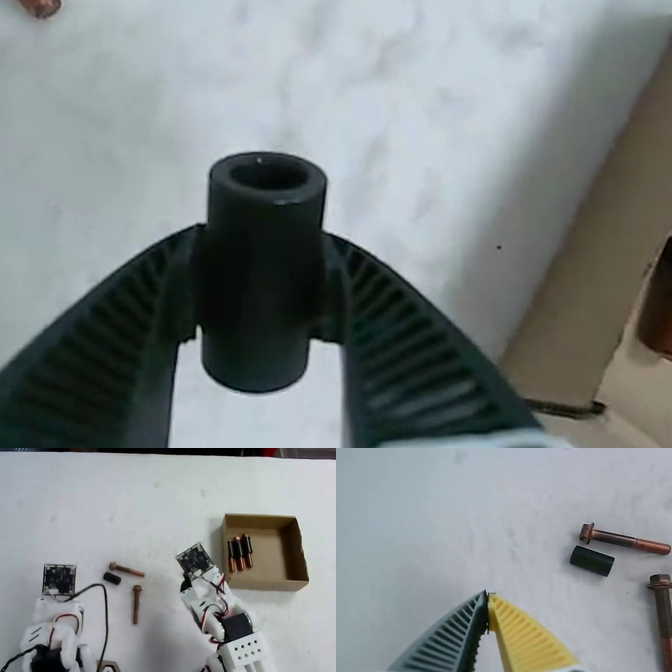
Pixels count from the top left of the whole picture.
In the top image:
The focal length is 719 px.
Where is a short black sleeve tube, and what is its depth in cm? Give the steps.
Pixel: (264, 286)
Edges: (254, 392), (265, 153)
Size in the image = √((265 − 254)² + (392 − 153)²) = 239 px
Actual size ≈ 4.2 cm
Distance = focal length × actual size / size in the image = 719 × 4.2 / 239 = 12.6 cm
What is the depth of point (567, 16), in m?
0.236
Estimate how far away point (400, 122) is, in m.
0.218
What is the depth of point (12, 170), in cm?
19.8
